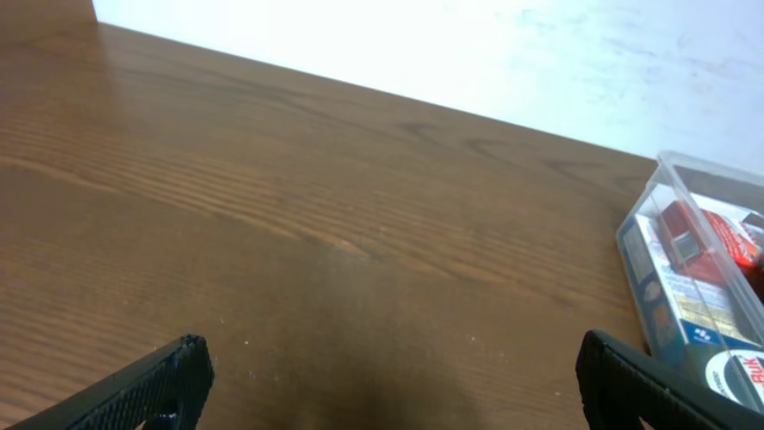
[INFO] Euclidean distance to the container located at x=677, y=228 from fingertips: 0.354 m
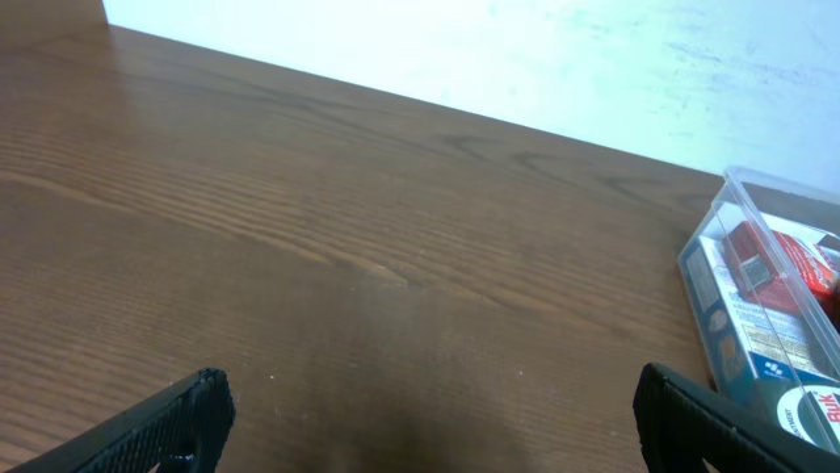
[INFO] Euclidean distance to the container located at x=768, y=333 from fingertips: 0.329 m
